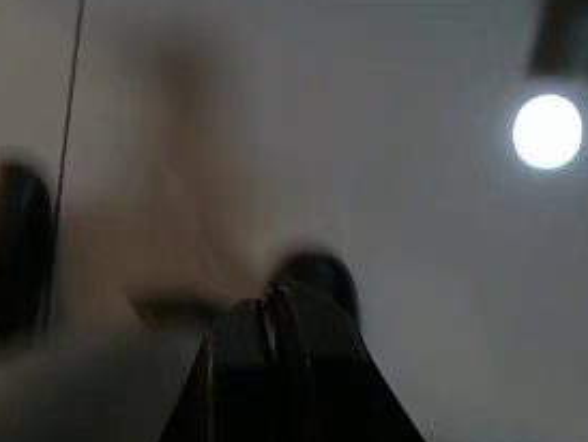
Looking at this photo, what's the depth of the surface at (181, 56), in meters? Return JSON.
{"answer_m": 0.632}
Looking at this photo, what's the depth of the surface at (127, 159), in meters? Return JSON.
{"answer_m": 0.646}
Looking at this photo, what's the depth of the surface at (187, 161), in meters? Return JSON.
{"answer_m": 0.643}
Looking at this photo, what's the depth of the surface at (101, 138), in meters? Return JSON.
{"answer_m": 0.646}
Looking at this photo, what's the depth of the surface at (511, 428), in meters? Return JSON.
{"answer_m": 0.654}
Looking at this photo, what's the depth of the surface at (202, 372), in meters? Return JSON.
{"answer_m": 0.086}
